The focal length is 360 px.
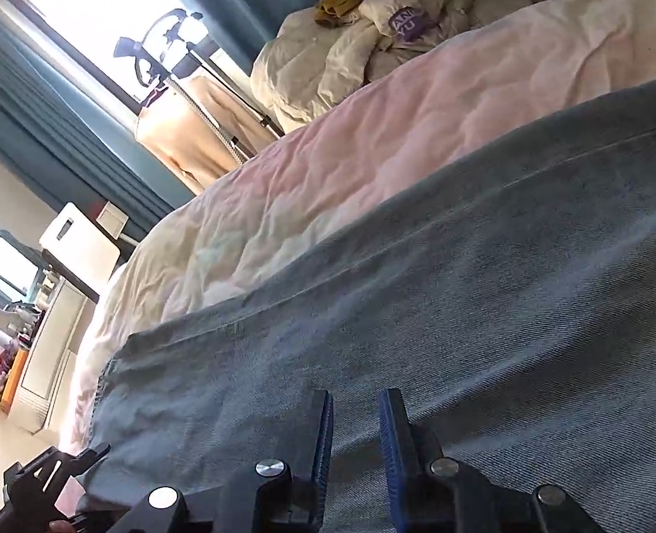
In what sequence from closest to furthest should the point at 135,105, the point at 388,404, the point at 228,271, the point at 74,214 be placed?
the point at 388,404, the point at 228,271, the point at 74,214, the point at 135,105

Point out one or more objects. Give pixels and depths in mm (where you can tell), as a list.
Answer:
- mirror (8, 270)
- pink bed sheet (343, 166): 387 mm

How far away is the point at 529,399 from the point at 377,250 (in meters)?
0.147

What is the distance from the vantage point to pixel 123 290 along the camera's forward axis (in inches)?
22.80

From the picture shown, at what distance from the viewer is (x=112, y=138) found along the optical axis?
138.9cm

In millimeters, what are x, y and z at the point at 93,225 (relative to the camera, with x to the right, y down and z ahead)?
(-990, -202, 1254)

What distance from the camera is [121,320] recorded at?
0.532m

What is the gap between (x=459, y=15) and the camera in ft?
2.264

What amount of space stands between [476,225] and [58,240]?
1372 mm

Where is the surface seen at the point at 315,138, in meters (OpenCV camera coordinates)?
(-0.018, -0.171, 0.452)

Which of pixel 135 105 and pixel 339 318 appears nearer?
pixel 339 318

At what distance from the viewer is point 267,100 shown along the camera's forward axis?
1008mm

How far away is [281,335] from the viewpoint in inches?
10.76

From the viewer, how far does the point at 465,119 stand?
308 mm

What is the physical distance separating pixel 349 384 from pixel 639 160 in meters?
0.233

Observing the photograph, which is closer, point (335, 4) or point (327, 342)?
point (327, 342)

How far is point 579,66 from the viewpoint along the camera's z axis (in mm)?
242

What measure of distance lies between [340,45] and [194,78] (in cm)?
65.0
